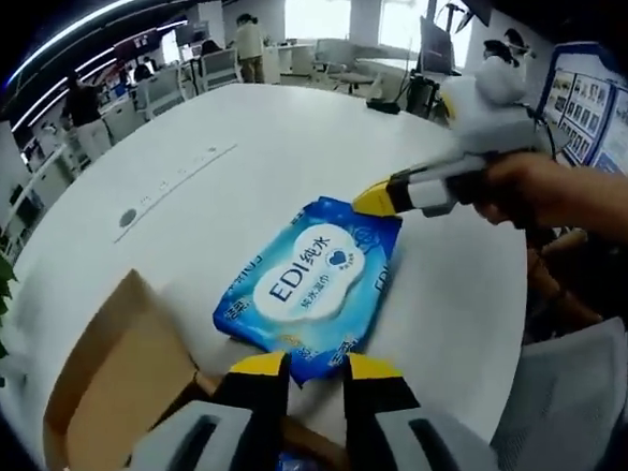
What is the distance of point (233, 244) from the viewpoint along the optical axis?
0.846 feet

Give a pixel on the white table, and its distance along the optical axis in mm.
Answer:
(210,175), 348 mm

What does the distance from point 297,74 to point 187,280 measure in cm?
451.2

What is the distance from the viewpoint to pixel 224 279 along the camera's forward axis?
22.8cm

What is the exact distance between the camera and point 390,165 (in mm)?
364

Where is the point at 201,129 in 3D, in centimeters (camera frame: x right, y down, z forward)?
(-29.1, -27.9, 48.8)

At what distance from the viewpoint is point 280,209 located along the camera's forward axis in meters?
0.292

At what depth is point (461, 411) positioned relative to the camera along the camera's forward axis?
0.133m

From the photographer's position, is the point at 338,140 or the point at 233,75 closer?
the point at 338,140

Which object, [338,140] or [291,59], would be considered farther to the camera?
[291,59]

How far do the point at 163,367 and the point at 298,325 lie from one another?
10.5 cm

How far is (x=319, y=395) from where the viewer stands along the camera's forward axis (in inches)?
6.22

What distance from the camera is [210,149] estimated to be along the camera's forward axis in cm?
40.8

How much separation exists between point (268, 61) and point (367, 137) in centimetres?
354.6

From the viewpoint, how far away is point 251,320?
16.4 cm

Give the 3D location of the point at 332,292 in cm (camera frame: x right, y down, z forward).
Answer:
(1.4, 4.5, 17.5)

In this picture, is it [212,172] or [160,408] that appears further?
[212,172]

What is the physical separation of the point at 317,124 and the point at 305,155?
0.138 m
